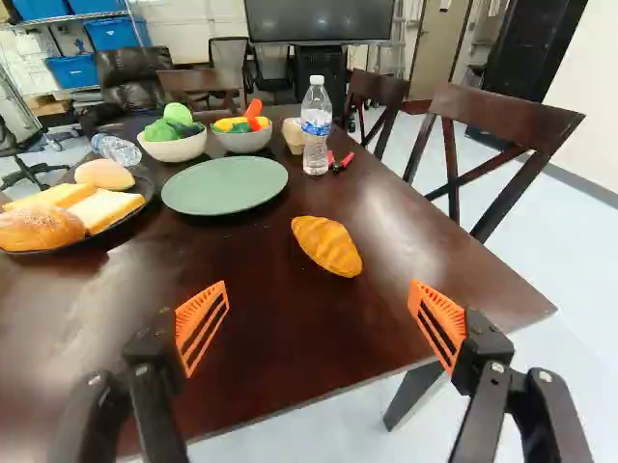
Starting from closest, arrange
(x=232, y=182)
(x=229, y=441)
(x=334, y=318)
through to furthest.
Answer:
(x=334, y=318) → (x=232, y=182) → (x=229, y=441)

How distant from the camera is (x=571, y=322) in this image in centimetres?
101.0

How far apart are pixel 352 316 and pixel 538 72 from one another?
10.267 feet

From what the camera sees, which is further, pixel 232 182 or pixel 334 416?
pixel 334 416

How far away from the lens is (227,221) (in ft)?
1.355

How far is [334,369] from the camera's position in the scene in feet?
0.734

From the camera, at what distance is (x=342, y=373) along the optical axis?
0.725ft

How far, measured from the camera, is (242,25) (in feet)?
9.551

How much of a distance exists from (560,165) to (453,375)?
303.4 centimetres

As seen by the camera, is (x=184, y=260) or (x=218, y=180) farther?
(x=218, y=180)

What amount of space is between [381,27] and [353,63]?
4.220ft

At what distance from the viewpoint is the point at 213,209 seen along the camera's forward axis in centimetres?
42.7

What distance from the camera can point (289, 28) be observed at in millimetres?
2414

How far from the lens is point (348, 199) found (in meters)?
0.463

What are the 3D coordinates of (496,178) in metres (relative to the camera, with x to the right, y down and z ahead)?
(1.608, -0.564, 2.064)

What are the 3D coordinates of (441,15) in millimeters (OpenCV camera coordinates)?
(2055, -3778, 3738)

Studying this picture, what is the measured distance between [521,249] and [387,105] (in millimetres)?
1277

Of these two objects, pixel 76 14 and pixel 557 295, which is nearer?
pixel 557 295

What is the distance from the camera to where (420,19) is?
12.121 ft

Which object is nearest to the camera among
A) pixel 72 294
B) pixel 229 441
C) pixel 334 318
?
pixel 334 318

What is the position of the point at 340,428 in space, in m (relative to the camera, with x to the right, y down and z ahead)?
(0.068, 0.599, 0.726)

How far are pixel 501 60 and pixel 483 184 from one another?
60.00 inches

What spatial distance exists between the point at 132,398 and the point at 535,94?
3.304 m
